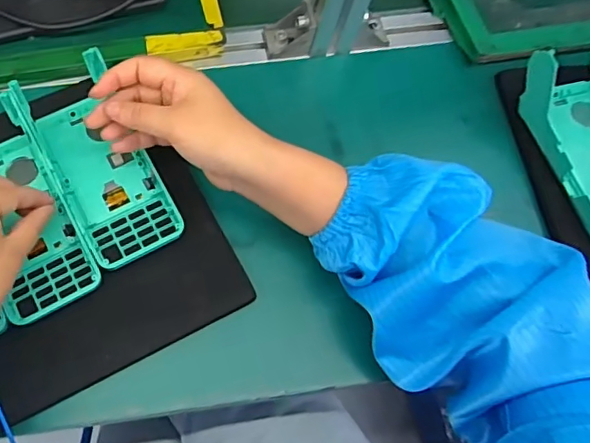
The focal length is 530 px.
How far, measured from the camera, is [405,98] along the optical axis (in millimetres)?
527

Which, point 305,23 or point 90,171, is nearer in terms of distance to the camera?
point 90,171

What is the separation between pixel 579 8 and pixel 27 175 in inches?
21.66

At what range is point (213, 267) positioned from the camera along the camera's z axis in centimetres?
41.3

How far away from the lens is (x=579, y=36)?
21.51 inches

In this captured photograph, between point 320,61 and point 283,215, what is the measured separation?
205 mm

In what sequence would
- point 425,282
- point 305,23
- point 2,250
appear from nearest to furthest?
point 2,250 → point 425,282 → point 305,23

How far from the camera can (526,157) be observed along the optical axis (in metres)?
0.509

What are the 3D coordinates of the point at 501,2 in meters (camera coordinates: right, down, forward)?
(0.192, -0.213, 0.557)

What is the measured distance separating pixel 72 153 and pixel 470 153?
35.6 centimetres

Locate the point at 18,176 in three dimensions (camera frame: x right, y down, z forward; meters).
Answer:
(-0.231, -0.038, 0.410)

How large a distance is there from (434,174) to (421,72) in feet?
0.675

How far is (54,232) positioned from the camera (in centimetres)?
39.5

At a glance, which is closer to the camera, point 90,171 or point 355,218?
point 355,218

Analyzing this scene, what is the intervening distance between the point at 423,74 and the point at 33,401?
442mm

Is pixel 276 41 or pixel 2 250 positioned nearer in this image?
pixel 2 250

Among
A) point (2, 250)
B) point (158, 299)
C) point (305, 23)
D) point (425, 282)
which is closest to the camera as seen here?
point (2, 250)

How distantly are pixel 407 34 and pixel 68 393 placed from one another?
45.5 centimetres

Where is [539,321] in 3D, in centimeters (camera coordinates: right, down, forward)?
(13.4, 5.6, 33.7)

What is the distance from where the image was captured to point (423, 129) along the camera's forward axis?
51.6 centimetres

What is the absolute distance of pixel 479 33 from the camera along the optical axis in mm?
537

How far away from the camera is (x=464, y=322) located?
37.9cm

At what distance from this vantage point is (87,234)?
0.394 m
